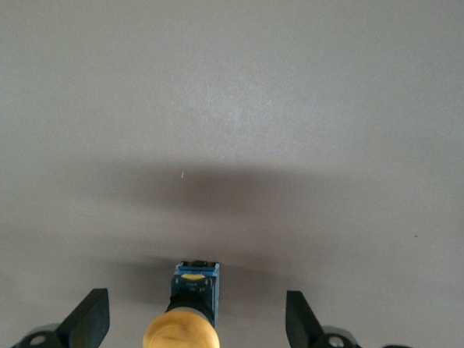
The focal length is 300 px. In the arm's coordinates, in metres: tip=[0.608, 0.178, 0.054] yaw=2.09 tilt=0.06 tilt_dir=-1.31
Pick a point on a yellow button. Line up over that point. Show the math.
Yellow button: at (181, 339)
Spot straight below the gripper: (200, 298)
Error right in the image ~ -0.008 m
Error up in the image ~ -0.012 m
Image right, in the arm's axes = (cos(yaw), sin(yaw)) = (cos(2.09), sin(2.09)) = (-0.496, 0.868)
Image up, in the arm's axes = (-sin(yaw), cos(yaw)) = (-0.868, -0.496)
Move = error right * image right + error up * image up = -0.008 * (-0.496, 0.868) + (-0.012) * (-0.868, -0.496) = (0.014, -0.001) m
New position = tip + move = (0.608, 0.178) + (0.014, -0.001) = (0.622, 0.177) m
Length of the move = sqrt(0.014**2 + (-0.001)**2) = 0.014 m
Lined up already (within 0.02 m)? 0.014 < 0.02, so yes
